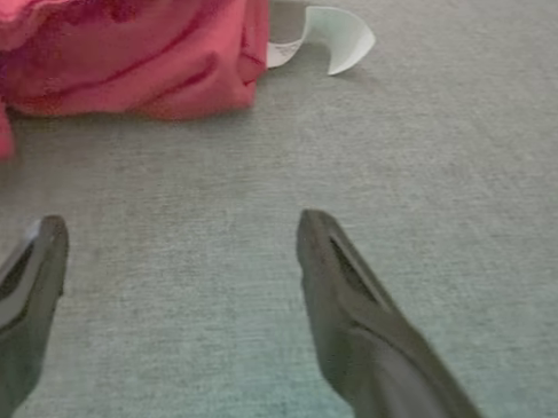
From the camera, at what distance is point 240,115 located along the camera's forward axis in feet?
0.701

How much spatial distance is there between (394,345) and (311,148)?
129 mm

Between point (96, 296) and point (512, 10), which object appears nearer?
point (96, 296)

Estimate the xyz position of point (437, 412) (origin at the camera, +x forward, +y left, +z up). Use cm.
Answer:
(7.5, -1.9, -2.5)

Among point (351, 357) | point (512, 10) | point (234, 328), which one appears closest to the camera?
point (351, 357)

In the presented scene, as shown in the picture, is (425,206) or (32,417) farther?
(425,206)

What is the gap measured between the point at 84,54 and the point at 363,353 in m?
0.146

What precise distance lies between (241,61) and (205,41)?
0.018m

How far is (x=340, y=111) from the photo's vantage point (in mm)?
223

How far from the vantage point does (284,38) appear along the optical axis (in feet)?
0.806

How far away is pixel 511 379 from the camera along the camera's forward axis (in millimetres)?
155

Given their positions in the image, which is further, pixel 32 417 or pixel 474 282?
pixel 474 282

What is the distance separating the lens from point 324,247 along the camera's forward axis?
0.098 m

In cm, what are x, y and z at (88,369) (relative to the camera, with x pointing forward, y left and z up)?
(14.1, 4.9, -4.2)

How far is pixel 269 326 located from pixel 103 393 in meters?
0.047

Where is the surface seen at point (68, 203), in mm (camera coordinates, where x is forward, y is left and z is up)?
(174, 68, 2)

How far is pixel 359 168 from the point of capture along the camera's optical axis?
201 millimetres

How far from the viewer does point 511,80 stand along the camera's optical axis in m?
0.250

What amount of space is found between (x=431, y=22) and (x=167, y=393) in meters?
0.220

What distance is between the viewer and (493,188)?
7.94 inches

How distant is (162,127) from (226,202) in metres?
0.043

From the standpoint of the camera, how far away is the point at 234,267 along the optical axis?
167mm

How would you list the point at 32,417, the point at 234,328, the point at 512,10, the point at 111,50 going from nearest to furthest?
1. the point at 32,417
2. the point at 234,328
3. the point at 111,50
4. the point at 512,10
